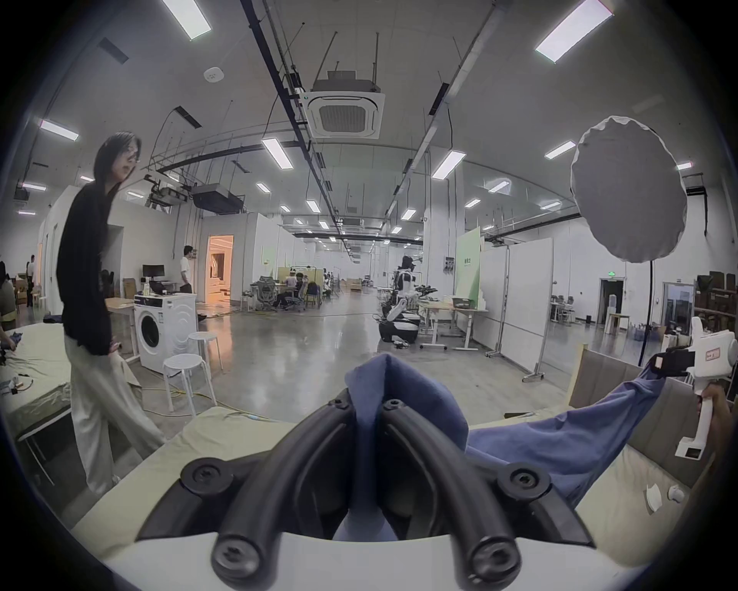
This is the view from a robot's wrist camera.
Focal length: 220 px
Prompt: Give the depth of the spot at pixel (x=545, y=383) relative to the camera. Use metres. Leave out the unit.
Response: 2.03

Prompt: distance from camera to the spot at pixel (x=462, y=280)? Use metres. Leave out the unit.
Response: 4.06

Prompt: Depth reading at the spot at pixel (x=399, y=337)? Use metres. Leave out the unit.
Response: 3.84

